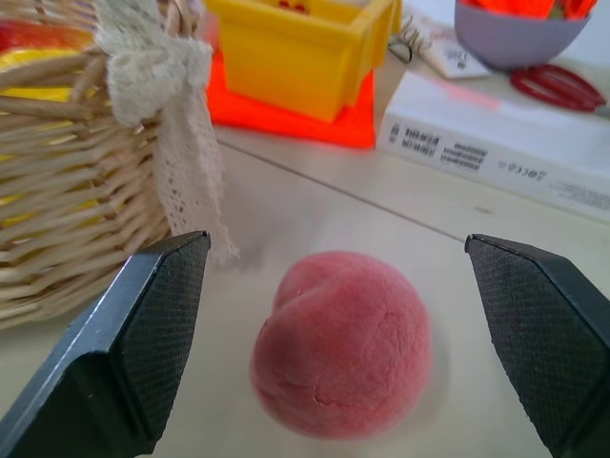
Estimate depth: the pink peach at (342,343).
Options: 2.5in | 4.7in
4.7in
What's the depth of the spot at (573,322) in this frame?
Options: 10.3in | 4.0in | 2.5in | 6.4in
2.5in
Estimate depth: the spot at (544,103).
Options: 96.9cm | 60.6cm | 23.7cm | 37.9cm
37.9cm
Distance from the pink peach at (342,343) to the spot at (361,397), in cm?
1.8cm
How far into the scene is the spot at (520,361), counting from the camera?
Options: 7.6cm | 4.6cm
7.6cm
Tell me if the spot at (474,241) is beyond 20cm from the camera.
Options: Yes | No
No
